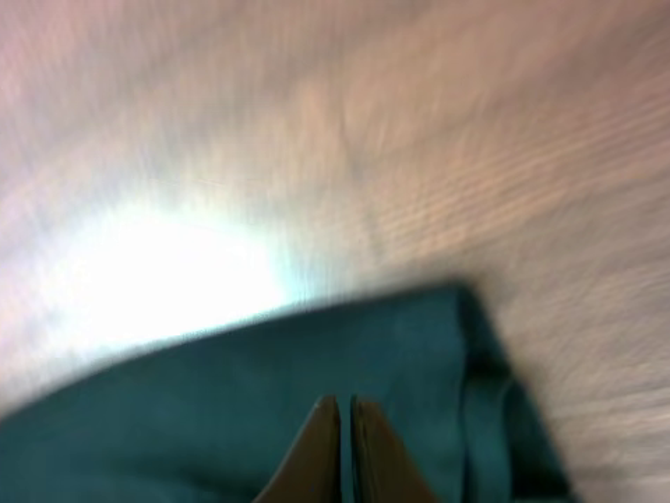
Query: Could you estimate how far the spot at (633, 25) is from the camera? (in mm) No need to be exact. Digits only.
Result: 156
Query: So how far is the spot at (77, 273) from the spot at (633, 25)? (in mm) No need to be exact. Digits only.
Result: 307
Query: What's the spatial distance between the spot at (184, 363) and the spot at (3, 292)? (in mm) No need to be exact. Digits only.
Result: 166
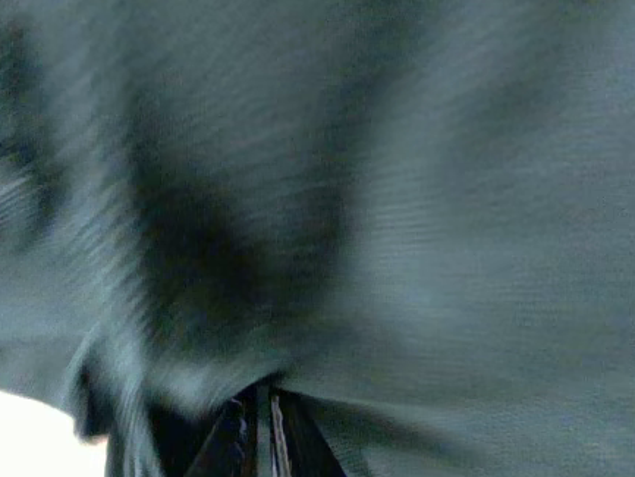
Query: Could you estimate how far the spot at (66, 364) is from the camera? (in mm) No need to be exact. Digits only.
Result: 119
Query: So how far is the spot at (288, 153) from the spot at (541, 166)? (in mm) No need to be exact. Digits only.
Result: 44
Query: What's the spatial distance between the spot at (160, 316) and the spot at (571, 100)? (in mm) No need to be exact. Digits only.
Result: 86
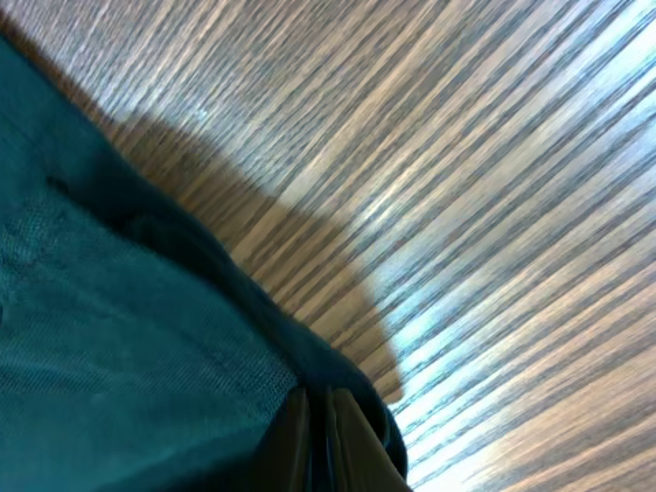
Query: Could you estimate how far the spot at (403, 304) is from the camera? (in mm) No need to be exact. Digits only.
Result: 123
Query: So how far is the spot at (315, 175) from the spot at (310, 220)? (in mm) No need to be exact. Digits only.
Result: 12
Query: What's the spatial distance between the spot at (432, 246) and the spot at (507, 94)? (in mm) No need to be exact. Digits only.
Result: 40
